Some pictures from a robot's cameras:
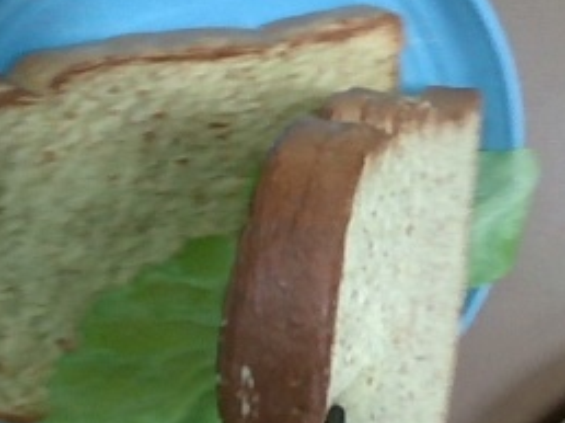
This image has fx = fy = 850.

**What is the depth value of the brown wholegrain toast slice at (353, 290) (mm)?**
152 mm

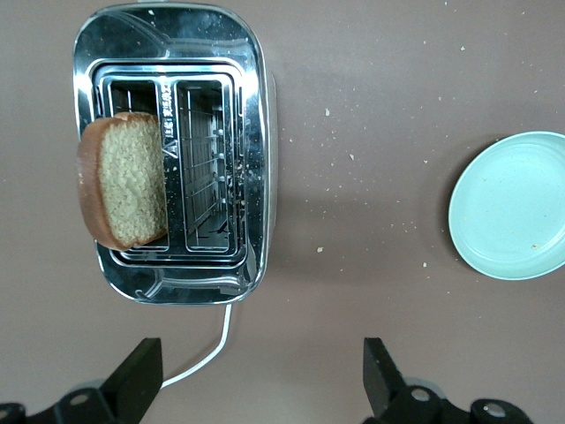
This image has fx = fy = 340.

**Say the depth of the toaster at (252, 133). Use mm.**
267 mm

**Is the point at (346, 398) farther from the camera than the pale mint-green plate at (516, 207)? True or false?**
true

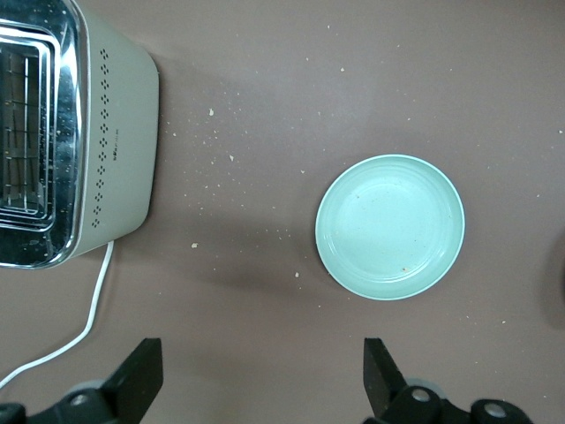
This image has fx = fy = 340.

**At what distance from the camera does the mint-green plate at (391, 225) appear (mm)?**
474 mm

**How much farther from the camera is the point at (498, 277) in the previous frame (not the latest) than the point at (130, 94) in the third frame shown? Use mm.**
107 mm

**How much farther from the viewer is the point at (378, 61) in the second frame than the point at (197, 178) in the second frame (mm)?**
114 mm

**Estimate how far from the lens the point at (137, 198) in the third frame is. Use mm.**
418 mm

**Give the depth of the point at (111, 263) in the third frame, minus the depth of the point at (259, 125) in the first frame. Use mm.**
252 mm

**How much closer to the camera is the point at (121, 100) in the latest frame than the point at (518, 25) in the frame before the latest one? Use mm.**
66 mm

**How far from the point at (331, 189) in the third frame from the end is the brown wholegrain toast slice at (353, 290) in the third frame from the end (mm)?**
21 mm

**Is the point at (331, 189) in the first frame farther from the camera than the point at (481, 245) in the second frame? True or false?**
false

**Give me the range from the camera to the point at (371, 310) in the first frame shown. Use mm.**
166 mm

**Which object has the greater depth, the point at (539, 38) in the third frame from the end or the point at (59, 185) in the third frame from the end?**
the point at (539, 38) in the third frame from the end

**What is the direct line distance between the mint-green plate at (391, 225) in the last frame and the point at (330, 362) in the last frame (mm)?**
226 mm

